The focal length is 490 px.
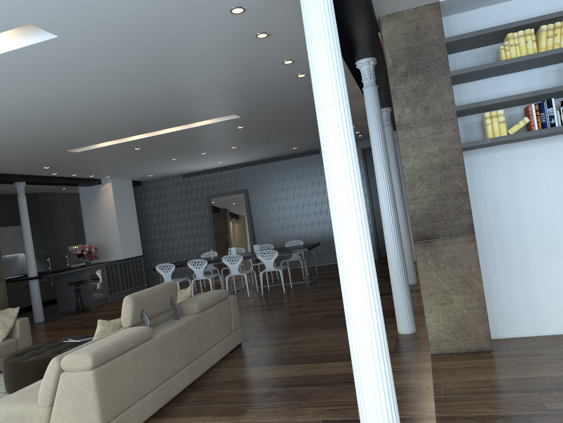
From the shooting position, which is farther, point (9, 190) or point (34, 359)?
point (9, 190)

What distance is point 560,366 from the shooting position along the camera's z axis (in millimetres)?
3589

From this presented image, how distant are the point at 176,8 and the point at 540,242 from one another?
11.9 ft

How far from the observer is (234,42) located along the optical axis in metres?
4.36

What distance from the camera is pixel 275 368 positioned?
4575 millimetres

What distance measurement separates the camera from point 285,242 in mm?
12974

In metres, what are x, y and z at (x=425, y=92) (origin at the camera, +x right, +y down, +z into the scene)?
(1.24, -1.02, 4.18)

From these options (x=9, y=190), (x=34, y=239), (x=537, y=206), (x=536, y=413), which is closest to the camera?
(x=536, y=413)

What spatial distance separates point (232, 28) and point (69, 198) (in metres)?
11.6

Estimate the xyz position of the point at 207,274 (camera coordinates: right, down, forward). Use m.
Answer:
(-2.08, 1.74, 13.62)

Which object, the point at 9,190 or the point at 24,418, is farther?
the point at 9,190

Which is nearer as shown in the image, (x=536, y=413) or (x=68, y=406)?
(x=536, y=413)

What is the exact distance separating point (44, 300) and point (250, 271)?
21.1 feet

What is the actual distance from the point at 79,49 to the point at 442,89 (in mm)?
3044

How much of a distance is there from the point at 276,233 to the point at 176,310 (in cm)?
853

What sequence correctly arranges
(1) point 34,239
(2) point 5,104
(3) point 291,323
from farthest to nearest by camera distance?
(1) point 34,239, (3) point 291,323, (2) point 5,104

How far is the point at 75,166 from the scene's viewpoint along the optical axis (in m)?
9.72

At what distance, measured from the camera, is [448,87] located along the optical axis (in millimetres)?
4132

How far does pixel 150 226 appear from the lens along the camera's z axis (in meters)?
14.1

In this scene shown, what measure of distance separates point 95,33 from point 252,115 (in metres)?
3.89

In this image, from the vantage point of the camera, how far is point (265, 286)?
10228 mm

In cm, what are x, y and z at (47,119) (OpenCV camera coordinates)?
(-286, -113, 596)

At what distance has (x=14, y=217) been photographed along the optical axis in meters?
12.6
